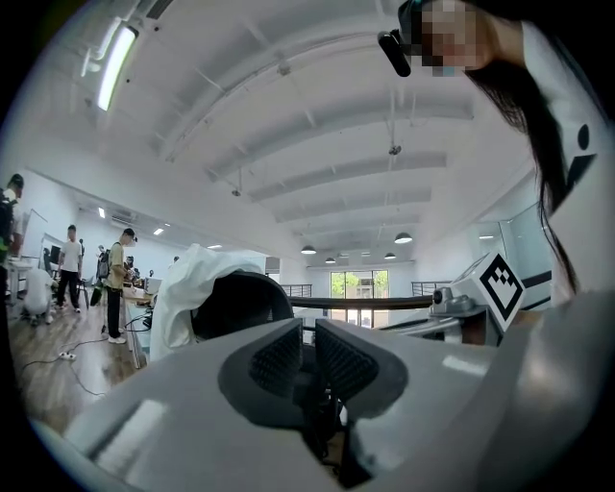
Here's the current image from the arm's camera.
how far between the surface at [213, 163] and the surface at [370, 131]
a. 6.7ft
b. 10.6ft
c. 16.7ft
b
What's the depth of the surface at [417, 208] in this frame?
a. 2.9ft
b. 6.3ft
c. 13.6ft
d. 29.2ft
c
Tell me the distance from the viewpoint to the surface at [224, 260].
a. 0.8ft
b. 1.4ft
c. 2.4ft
a
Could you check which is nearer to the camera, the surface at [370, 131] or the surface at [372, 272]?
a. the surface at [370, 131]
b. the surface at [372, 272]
a
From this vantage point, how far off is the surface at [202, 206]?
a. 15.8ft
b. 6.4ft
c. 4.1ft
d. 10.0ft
d
